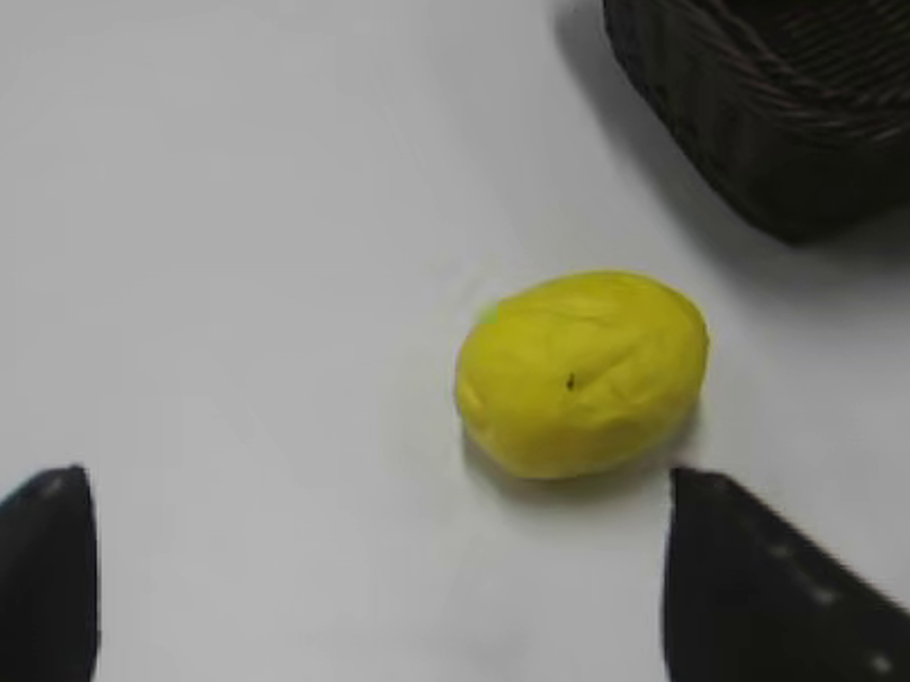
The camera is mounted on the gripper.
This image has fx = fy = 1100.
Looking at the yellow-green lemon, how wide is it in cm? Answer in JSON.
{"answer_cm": 8.0}
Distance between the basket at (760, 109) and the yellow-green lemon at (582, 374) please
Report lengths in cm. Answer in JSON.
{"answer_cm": 10.2}
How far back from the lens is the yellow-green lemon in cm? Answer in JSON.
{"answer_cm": 33.2}
